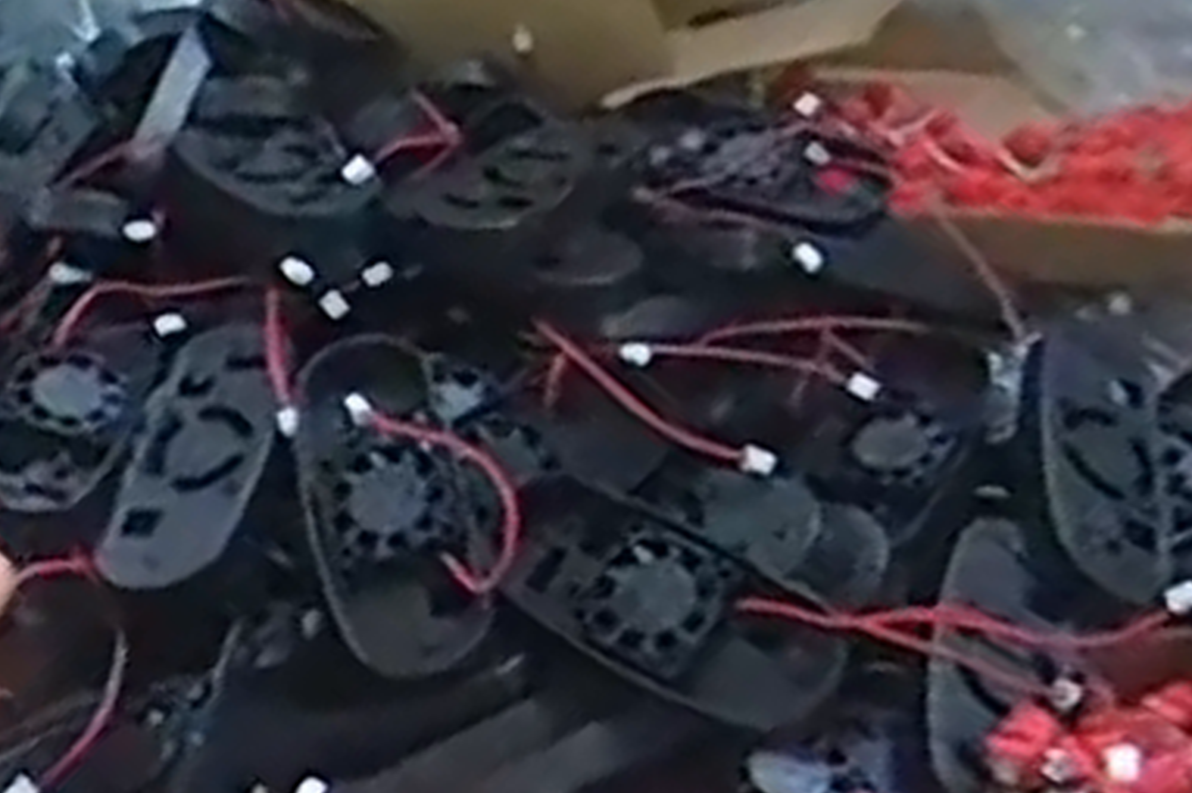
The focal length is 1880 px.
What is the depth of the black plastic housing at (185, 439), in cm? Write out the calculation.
Endpoints: (246, 321), (151, 589)
Physical span ~ 9.4 cm
Span in the image = sqrt((246 - 151)**2 + (589 - 321)**2) = 284 px
Distance = focal length * physical span / span in the image = 1880 * 9.4 / 284 = 62.2 cm
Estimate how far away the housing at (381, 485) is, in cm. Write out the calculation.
Endpoints: (351, 335), (436, 675)
Physical span ~ 11.0 cm
Span in the image = sqrt((436 - 351)**2 + (675 - 335)**2) = 350 px
Distance = focal length * physical span / span in the image = 1880 * 11.0 / 350 = 59.1 cm
